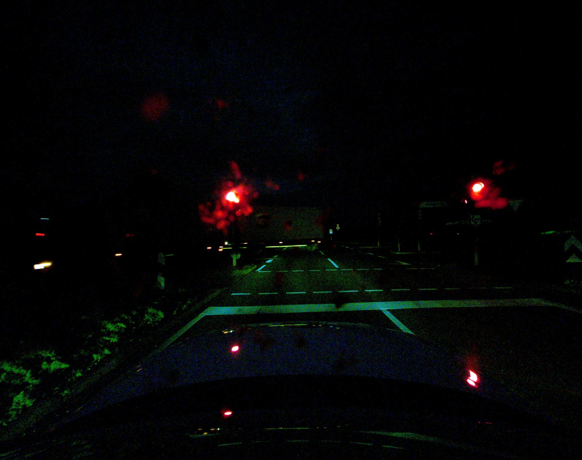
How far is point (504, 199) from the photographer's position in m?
9.92

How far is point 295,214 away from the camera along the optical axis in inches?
792

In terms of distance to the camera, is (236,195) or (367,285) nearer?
(367,285)

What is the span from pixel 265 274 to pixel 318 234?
1221cm

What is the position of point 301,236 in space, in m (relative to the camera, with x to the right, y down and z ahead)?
(0.96, 0.60, 20.21)

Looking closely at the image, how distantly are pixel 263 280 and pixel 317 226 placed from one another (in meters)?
13.4

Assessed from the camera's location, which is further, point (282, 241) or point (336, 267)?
point (282, 241)

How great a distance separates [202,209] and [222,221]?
1.85m

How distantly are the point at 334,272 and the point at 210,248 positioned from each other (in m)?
11.0

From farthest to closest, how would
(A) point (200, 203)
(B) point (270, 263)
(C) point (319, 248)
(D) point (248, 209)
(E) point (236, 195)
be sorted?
(C) point (319, 248)
(D) point (248, 209)
(A) point (200, 203)
(B) point (270, 263)
(E) point (236, 195)

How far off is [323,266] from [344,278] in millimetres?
3145

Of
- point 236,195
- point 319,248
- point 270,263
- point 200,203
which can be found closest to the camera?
point 236,195

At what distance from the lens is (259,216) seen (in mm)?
19156

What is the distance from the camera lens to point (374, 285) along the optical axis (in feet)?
21.9

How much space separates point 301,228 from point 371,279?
12.9m

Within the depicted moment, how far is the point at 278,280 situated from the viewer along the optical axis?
785 cm

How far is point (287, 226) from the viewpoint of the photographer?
19.8m

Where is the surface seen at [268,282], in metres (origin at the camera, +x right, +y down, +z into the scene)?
(-0.74, 1.67, 7.56)

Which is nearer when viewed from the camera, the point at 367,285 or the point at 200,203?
the point at 367,285

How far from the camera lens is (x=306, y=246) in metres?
20.9

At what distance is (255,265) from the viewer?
10952 millimetres

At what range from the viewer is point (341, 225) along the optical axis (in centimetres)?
4550

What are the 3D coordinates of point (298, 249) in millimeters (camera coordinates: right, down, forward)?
(820, 2017, 24874)
